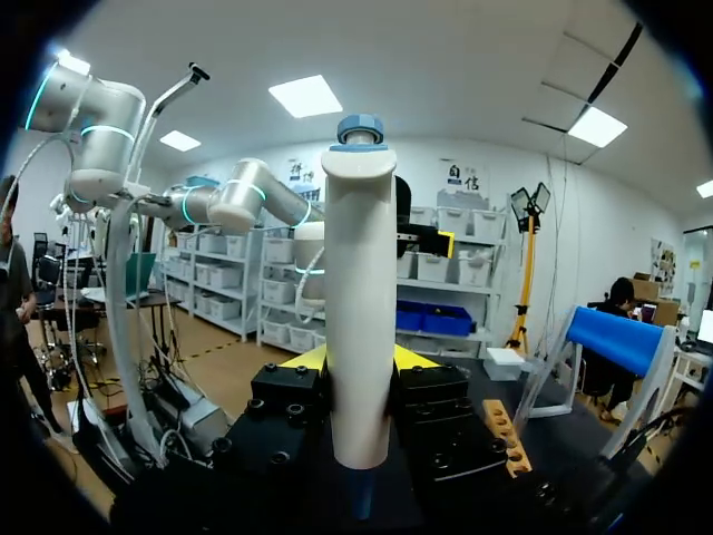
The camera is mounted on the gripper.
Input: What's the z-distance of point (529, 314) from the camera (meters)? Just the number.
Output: 2.042
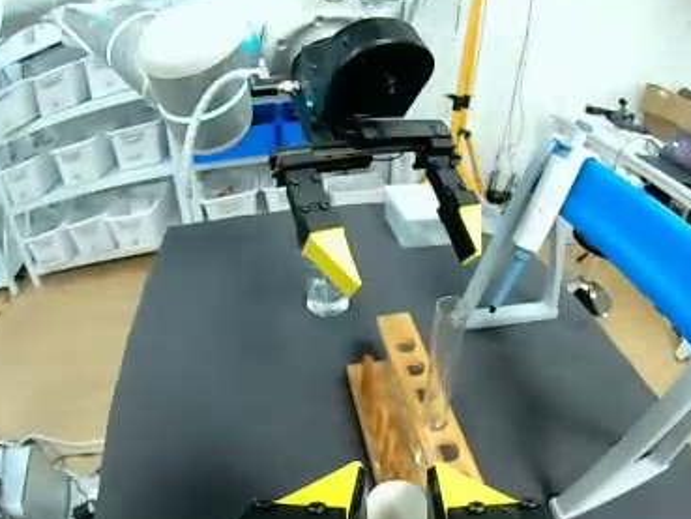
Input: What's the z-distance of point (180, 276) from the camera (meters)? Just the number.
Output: 0.628
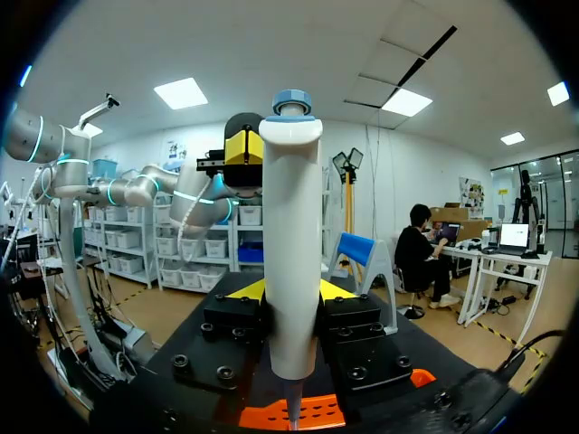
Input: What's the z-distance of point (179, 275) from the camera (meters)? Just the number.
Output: 2.101
